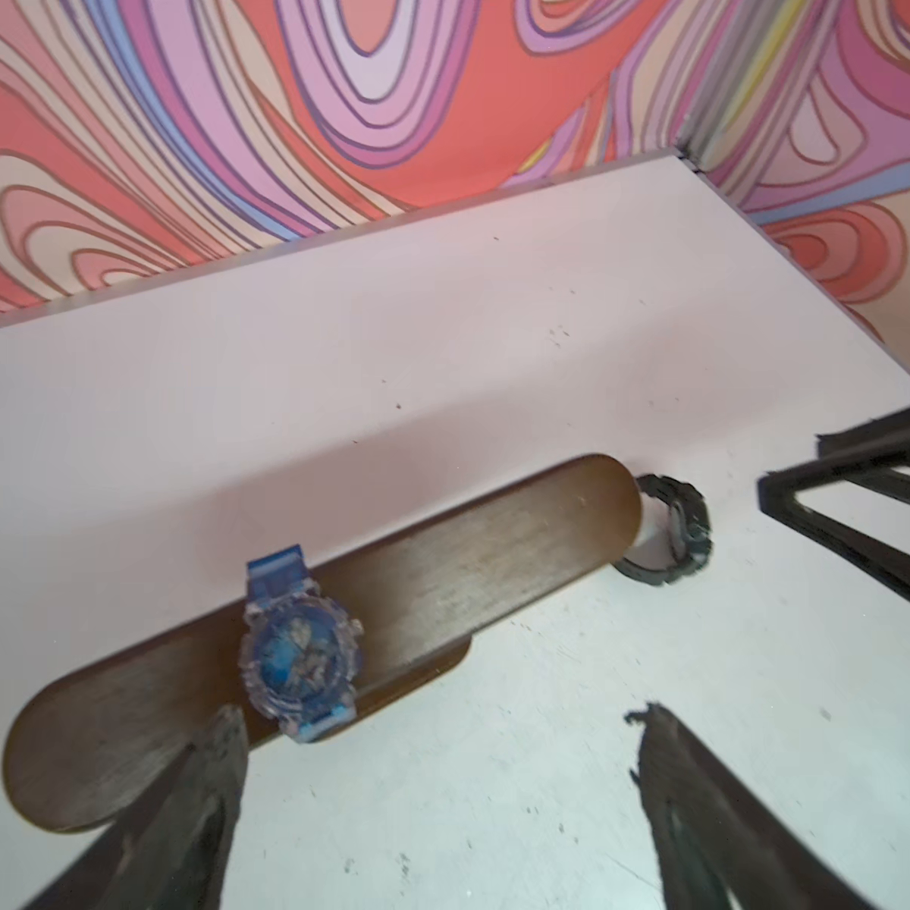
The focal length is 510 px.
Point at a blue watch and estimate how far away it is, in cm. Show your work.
Location: (301, 649)
Opposite edges: (242, 639), (358, 648)
Size in pixels = √((358 − 242)² + (648 − 639)²) = 116 px
Physical size ≈ 3.7 cm
Depth = focal length × physical size / size in pixels = 510 × 3.7 / 116 = 16.3 cm
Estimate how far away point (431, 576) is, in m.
0.196
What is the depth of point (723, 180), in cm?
69.9
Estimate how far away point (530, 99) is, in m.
0.545
